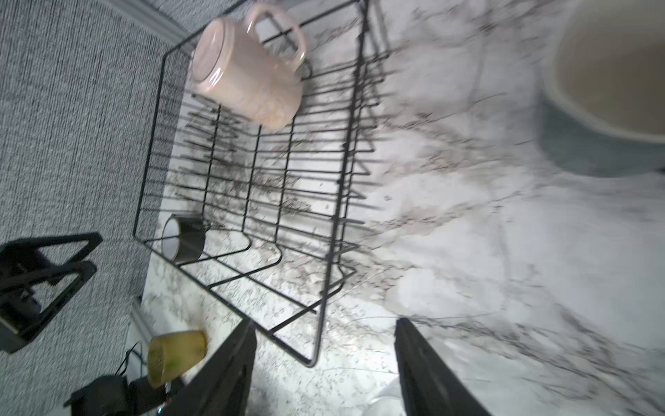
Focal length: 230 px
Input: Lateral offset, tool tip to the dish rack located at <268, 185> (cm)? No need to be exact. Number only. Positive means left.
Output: +10
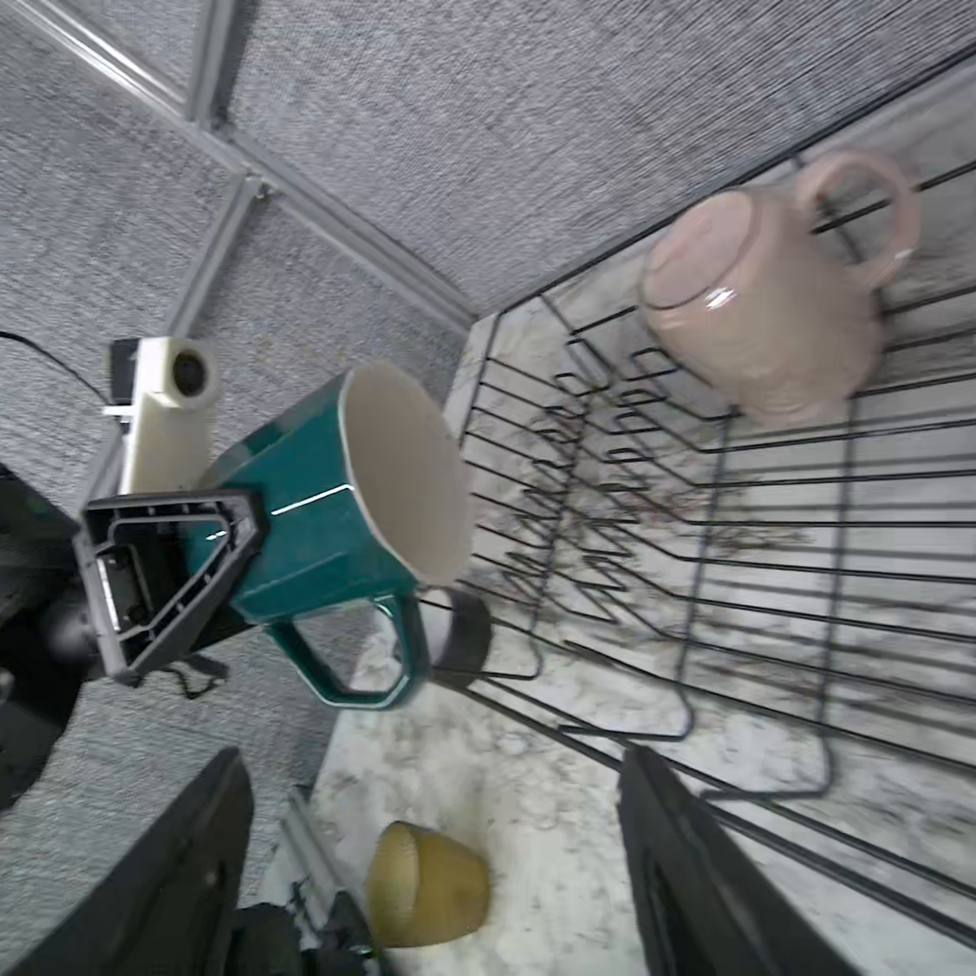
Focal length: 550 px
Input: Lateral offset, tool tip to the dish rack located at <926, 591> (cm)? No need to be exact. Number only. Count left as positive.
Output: -25
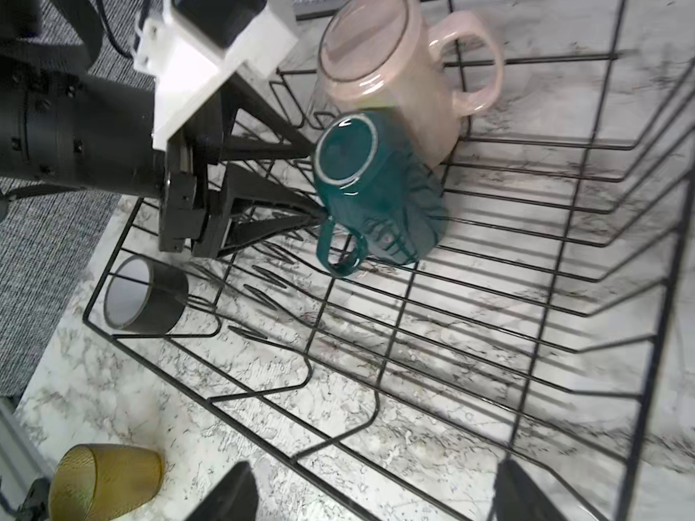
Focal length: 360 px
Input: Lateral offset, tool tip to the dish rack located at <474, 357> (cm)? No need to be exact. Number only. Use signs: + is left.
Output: -8
